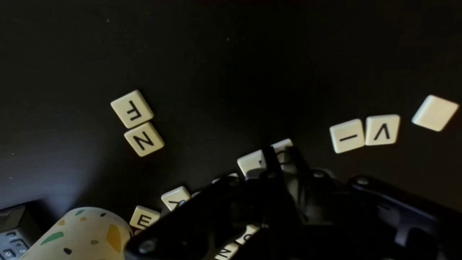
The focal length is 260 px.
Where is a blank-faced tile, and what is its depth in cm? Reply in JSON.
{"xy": [435, 113], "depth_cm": 16.2}
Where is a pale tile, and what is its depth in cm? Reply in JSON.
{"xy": [281, 143], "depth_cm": 17.3}
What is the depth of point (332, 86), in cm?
15.7
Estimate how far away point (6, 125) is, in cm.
17.0
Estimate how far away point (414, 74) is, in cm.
15.4
